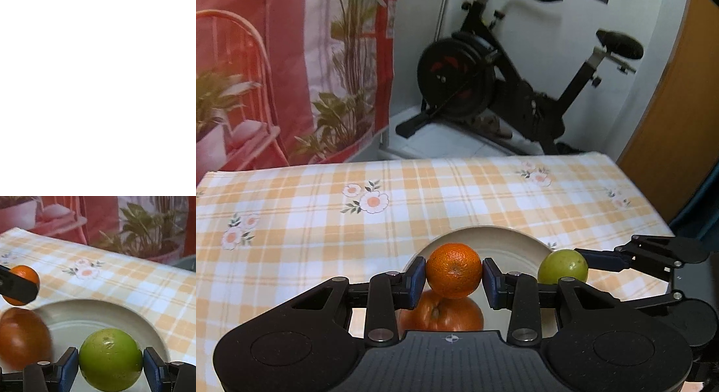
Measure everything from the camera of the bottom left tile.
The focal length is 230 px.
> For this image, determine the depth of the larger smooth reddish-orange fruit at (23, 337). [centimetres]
Around 21.2 centimetres.
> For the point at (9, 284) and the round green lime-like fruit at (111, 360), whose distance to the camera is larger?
The point at (9, 284).
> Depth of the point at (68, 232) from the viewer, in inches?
Around 29.2 inches.
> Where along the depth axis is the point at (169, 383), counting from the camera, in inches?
Around 3.6 inches.
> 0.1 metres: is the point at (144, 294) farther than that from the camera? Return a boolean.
True
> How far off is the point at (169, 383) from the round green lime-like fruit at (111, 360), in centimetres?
Around 4.2 centimetres.
